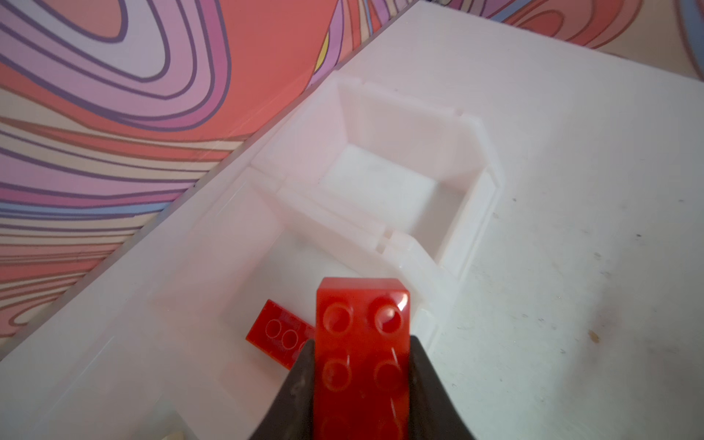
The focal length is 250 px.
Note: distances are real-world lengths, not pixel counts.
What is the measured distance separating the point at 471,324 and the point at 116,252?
1.313 ft

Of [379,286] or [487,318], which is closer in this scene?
[379,286]

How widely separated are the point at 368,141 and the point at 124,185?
0.28 meters

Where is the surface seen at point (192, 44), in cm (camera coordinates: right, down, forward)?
(-16.9, -16.8, 25.8)

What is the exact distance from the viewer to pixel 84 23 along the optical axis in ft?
0.66

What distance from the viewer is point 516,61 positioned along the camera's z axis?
32.6cm

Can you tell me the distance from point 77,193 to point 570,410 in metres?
0.46

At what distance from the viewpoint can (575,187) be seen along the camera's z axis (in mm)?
240

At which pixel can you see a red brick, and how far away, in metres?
[362,373], 0.079 metres

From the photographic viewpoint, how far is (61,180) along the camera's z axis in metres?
0.24

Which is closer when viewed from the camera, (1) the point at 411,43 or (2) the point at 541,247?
(2) the point at 541,247

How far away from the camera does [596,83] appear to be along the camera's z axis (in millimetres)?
292

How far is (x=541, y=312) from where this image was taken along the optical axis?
0.648 feet

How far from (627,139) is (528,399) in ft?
0.87

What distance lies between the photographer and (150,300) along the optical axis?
0.16 meters

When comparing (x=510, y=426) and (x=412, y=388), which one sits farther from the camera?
(x=510, y=426)

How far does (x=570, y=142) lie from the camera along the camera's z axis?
0.26 metres

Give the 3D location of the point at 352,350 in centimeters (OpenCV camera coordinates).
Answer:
(0.0, 4.0, 7.9)
